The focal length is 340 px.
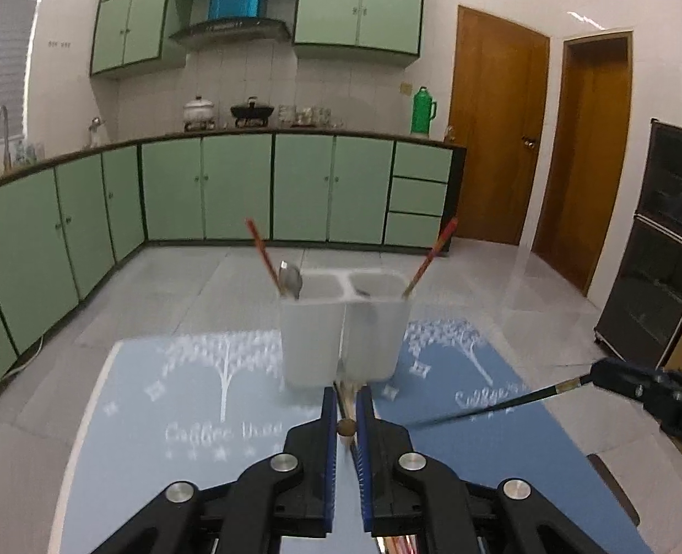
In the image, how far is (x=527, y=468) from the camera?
284 mm

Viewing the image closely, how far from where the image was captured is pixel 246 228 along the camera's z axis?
7.083 feet

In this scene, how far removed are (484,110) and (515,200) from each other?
0.848 meters

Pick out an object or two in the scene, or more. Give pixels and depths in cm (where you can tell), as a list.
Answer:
- black chopstick [498, 406]
- table [134, 449]: 27.1 cm
- spoon [291, 280]: 37.8 cm
- translucent white two-compartment holder [343, 334]: 37.6 cm

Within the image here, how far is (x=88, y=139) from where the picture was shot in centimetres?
184.9

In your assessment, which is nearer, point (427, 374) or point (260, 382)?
point (260, 382)

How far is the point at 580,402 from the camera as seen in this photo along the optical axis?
1041 millimetres

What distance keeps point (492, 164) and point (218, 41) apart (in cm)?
234.8

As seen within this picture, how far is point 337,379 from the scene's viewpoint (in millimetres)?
403

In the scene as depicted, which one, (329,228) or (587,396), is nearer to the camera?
(587,396)

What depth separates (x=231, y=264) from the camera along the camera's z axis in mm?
1941

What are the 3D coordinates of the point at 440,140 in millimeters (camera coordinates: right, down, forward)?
(771, -1085, 2418)

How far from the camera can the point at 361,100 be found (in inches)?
90.93

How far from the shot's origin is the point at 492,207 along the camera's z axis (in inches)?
106.32

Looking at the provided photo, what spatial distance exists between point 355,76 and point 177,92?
1.389m

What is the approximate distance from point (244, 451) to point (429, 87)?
2.687 m

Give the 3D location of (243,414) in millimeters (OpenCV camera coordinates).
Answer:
(-109, 150, 341)

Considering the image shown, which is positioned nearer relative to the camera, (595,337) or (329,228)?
(595,337)
